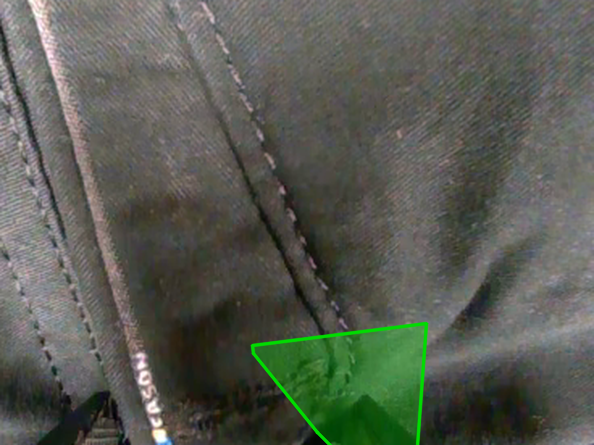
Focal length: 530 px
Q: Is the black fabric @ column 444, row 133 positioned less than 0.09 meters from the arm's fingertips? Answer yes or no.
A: yes
